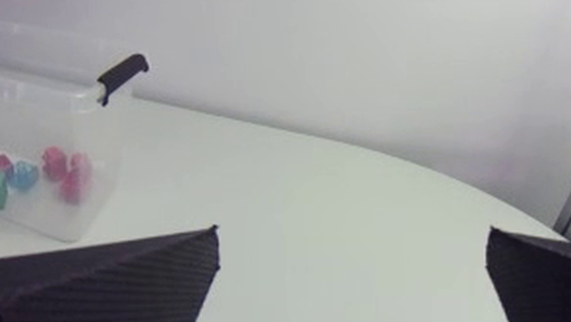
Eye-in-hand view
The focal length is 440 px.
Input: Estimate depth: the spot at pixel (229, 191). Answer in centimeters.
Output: 60.5
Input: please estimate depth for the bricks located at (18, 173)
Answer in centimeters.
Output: 39.1
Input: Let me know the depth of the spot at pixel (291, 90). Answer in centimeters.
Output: 82.1
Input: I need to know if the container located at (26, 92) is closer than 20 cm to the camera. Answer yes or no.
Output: No
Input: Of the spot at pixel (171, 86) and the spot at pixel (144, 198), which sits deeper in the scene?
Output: spot at pixel (171, 86)
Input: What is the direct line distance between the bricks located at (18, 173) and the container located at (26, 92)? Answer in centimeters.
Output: 10.3
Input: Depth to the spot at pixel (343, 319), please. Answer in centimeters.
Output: 42.8
